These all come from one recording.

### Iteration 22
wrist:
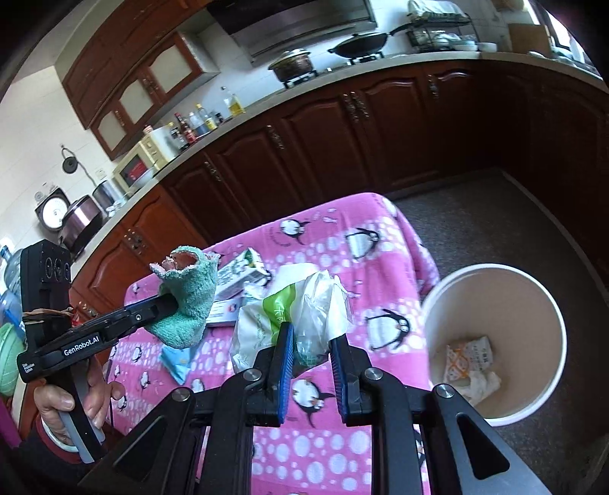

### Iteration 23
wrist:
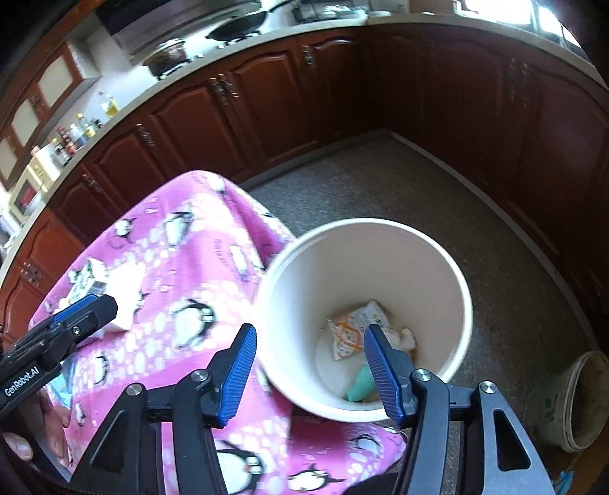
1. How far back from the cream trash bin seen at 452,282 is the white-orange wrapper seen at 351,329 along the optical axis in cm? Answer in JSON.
{"answer_cm": 20.3}
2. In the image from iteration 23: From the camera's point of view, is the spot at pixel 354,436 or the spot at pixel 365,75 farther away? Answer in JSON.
{"answer": "spot at pixel 365,75"}
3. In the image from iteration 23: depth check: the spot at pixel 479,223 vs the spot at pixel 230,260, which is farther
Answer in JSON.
{"answer": "spot at pixel 479,223"}
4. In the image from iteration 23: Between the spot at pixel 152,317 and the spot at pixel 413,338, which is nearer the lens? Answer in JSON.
{"answer": "spot at pixel 152,317"}
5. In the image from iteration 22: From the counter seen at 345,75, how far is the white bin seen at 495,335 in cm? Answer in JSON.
{"answer_cm": 113.4}
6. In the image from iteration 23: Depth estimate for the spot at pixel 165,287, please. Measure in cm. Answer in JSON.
{"answer_cm": 24.4}
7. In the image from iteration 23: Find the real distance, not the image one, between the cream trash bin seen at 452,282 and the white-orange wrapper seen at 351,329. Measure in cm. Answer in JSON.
{"answer_cm": 24.7}
